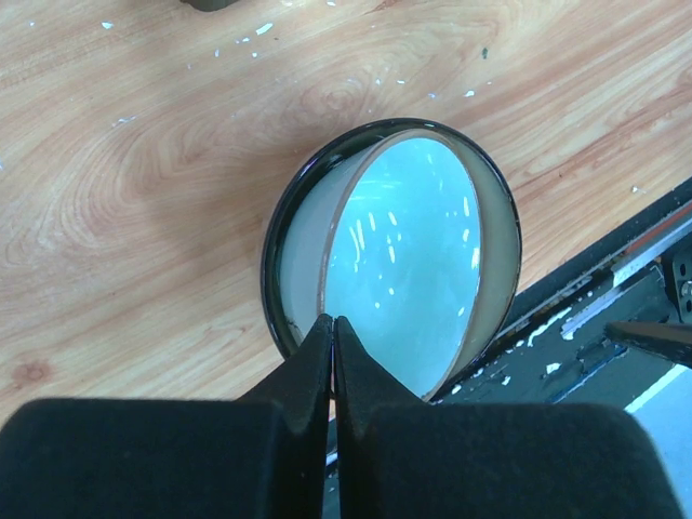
how far away is the surface at (430, 315) from the camera in this shot
[A] 0.201 m
[B] 0.068 m
[C] 0.117 m
[A]
Distance of the surface at (181, 241) from the lens?
[A] 0.420 m
[B] 0.229 m
[B]
What's the camera's distance to the surface at (32, 233)?
[A] 0.409 m
[B] 0.825 m
[C] 0.203 m
[C]
Give me the range from the camera to the surface at (652, 404).
[A] 0.406 m
[B] 0.201 m
[C] 0.285 m
[A]
Which one is more in the foreground, the surface at (561, 66) or the surface at (216, 315)?
[A] the surface at (216, 315)
[B] the surface at (561, 66)
[A]
What's the depth to the surface at (171, 263)?
[A] 0.456 m
[B] 1.813 m
[C] 0.910 m
[D] 0.229 m
[D]
